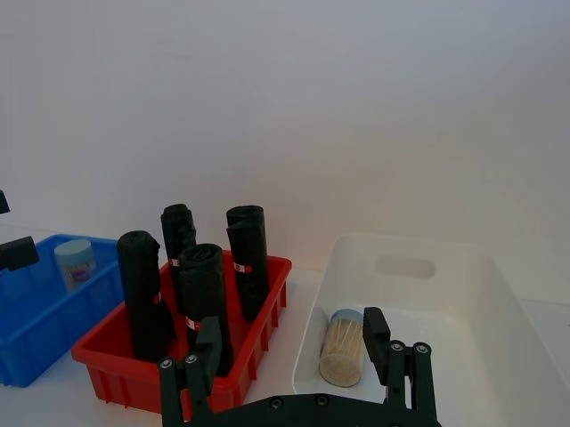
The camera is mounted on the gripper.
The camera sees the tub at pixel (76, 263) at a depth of 51.7cm.
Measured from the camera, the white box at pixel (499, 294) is 38.0cm away.
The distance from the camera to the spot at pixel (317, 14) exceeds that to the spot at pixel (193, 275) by 14.8cm.
